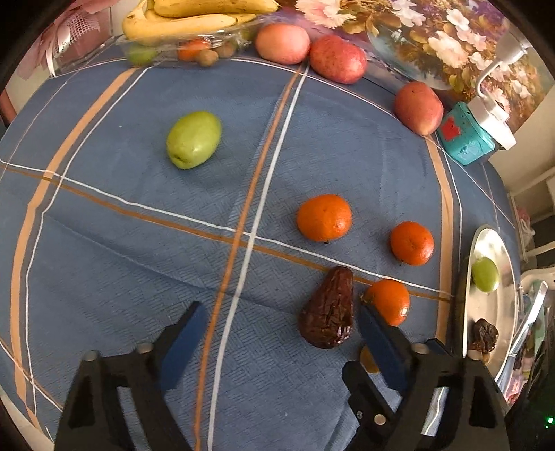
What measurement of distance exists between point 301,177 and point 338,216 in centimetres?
5.4

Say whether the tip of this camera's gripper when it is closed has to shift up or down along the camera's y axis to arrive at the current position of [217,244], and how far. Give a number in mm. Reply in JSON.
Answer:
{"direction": "up", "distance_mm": 34}

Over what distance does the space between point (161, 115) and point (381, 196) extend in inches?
8.73

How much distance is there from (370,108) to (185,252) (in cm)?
26.6

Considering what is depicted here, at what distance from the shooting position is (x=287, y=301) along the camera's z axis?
0.450ft

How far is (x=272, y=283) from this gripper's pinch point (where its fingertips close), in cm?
1.3

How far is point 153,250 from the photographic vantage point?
125 mm

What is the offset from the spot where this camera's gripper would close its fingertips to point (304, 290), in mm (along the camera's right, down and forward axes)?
(16, -3, 11)

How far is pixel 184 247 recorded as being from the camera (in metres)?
0.13

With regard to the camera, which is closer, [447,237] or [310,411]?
[310,411]

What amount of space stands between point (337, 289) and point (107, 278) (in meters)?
0.16

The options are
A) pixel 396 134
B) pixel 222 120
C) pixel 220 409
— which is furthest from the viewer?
pixel 396 134

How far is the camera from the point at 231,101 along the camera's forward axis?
6.69 inches

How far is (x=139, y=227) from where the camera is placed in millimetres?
126

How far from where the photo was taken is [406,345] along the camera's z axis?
0.07m

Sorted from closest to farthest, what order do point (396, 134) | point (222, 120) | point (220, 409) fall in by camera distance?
1. point (220, 409)
2. point (222, 120)
3. point (396, 134)

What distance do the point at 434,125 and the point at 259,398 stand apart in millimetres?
355

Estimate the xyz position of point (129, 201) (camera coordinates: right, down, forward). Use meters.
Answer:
(-0.113, -0.032, 0.128)

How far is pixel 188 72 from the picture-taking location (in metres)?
0.17

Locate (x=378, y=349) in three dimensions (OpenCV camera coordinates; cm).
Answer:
(4.4, 4.7, 8.0)

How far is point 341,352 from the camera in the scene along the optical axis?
0.446ft

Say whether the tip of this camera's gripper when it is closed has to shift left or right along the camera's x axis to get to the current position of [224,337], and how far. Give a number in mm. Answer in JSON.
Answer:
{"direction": "left", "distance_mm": 35}

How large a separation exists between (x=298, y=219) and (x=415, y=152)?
0.20 meters

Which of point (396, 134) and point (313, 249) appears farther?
point (396, 134)

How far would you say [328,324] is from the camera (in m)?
0.12

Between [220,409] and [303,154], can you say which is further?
[303,154]

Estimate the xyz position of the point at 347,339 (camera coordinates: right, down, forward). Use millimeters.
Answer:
(49, 70, 139)
